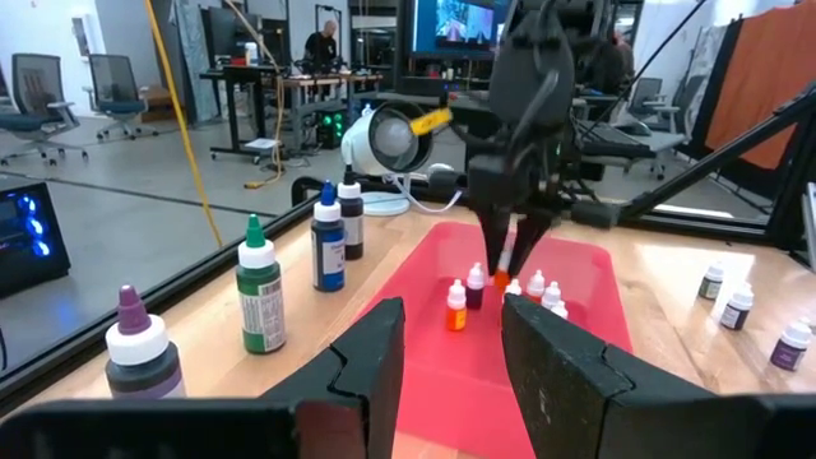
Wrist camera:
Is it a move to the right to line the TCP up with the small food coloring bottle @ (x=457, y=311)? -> yes
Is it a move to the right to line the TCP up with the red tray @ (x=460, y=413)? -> yes
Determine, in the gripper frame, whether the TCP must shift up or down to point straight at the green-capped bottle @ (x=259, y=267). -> down
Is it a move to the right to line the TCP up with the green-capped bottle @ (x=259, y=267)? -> no
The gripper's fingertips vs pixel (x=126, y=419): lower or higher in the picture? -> higher
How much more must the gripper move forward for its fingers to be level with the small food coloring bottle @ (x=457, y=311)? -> about 23.6 cm
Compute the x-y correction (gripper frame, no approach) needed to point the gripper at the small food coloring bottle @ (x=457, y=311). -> right 3.1 cm; down 14.1 cm
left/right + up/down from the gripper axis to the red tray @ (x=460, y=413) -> right 2.1 cm; down 14.1 cm
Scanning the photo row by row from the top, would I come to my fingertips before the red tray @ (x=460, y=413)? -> yes
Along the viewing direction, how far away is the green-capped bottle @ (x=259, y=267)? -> about 31.9 cm
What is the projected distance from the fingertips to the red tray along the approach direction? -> about 11.1 cm
